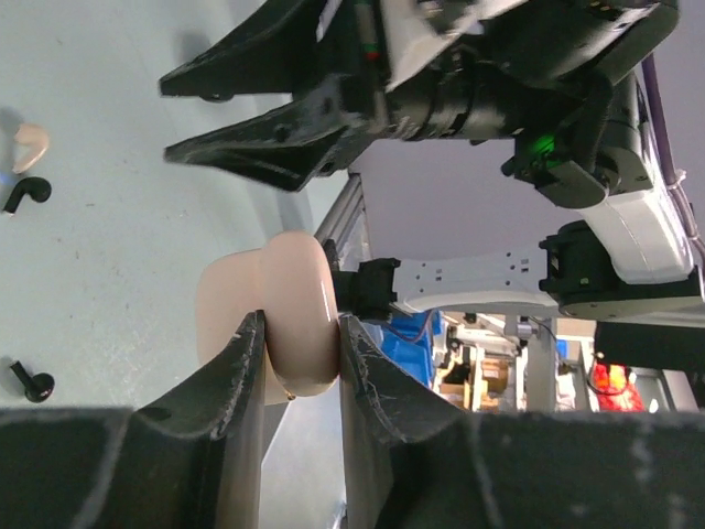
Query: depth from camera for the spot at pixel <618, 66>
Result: 9.5 in
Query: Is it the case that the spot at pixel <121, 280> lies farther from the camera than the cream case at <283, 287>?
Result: yes
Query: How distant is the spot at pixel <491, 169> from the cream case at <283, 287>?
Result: 31.3 in
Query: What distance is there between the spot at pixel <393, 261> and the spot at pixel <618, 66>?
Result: 17.0 in
